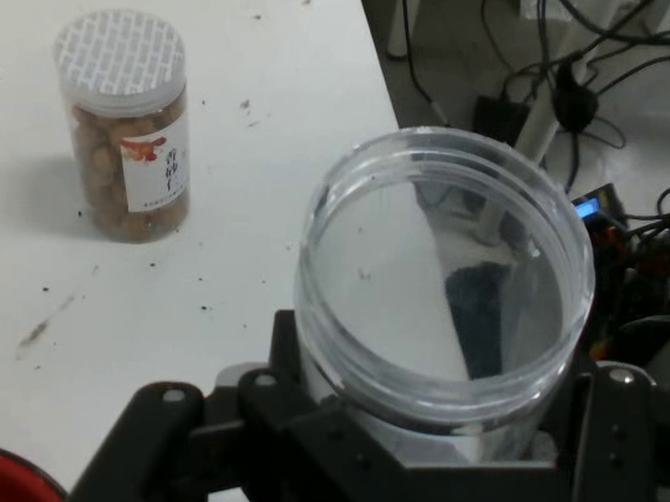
Width-wise, the jar @ 120,59 comes in at 62 millimetres.
The maximum extent of the jar @ 120,59 is roughly 131 millimetres.
In this image, the depth of the jar @ 120,59 is roughly 374 millimetres.
